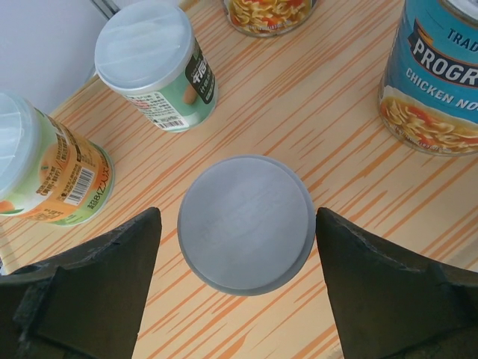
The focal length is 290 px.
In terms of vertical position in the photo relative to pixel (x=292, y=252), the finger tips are further up.
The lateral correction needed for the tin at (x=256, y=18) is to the right.
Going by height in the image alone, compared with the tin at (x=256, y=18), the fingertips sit lower.
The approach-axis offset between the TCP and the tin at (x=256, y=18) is 16 cm.
